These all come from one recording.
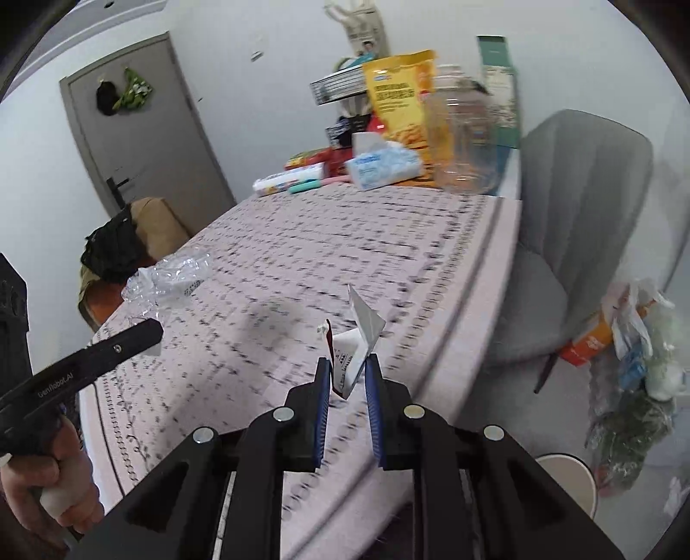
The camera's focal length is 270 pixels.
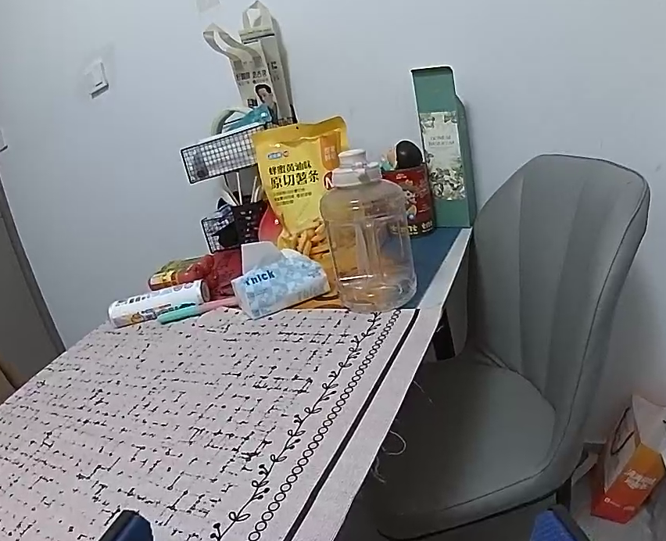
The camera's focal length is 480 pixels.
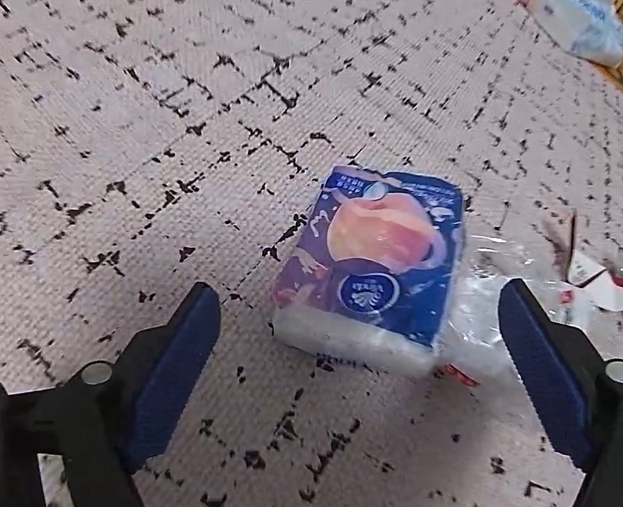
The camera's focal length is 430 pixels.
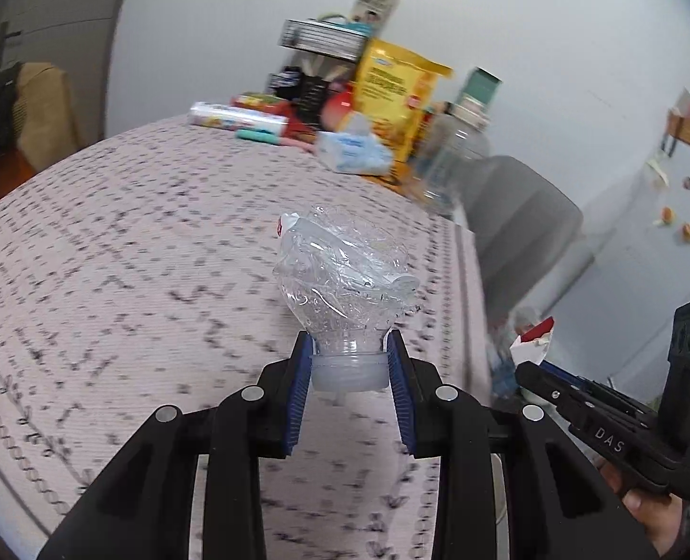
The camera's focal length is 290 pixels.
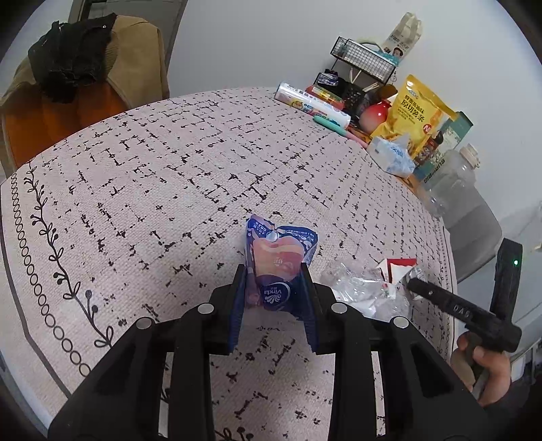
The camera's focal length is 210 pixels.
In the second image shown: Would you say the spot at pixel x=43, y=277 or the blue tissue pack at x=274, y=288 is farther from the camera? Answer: Measured from the camera, the farther of the spot at pixel x=43, y=277 and the blue tissue pack at x=274, y=288 is the spot at pixel x=43, y=277.
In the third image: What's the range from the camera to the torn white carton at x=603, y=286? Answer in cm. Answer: The z-distance from the camera to the torn white carton at x=603, y=286 is 20.5 cm.
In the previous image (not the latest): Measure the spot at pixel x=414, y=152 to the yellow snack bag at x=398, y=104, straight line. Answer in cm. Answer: Straight-line distance, the spot at pixel x=414, y=152 to the yellow snack bag at x=398, y=104: 21.2 cm.
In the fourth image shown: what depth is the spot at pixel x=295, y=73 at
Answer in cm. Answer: Looking through the camera, the spot at pixel x=295, y=73 is about 75.0 cm away.
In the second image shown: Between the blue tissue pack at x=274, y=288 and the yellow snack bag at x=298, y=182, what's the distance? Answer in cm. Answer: In the real scene, the blue tissue pack at x=274, y=288 and the yellow snack bag at x=298, y=182 are separated by 23.6 cm, point to point.
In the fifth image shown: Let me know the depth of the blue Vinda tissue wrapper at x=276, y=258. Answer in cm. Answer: The scene depth at the blue Vinda tissue wrapper at x=276, y=258 is 12.4 cm.
